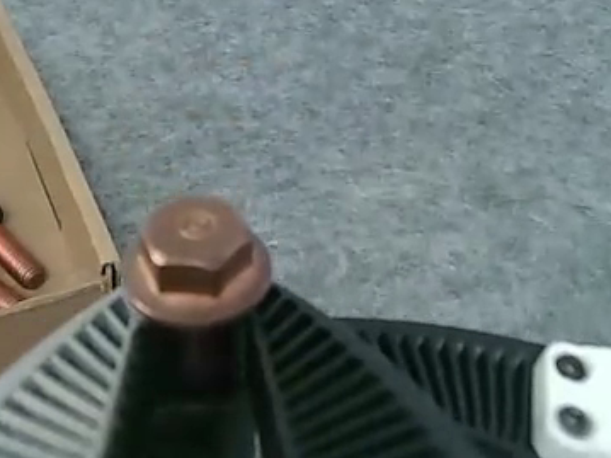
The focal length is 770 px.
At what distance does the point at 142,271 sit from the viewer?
116 millimetres

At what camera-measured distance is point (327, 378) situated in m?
0.10

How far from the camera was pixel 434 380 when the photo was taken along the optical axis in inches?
5.56

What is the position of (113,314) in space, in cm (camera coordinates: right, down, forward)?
(-2.8, 1.3, 11.3)

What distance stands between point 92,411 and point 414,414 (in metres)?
0.04

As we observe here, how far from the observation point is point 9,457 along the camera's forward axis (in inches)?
3.35

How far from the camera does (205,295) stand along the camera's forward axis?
0.12 metres

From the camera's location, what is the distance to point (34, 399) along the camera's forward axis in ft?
0.31

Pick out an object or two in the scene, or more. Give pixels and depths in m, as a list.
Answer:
- copper hex-headed bolt (199, 257): 0.112 m

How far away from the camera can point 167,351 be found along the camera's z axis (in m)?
0.12

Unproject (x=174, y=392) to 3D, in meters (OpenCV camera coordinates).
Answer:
(-0.021, 0.026, 0.125)

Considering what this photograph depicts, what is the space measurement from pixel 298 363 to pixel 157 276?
2.5 cm

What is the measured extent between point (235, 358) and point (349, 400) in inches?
1.14

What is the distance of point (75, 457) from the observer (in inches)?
3.39
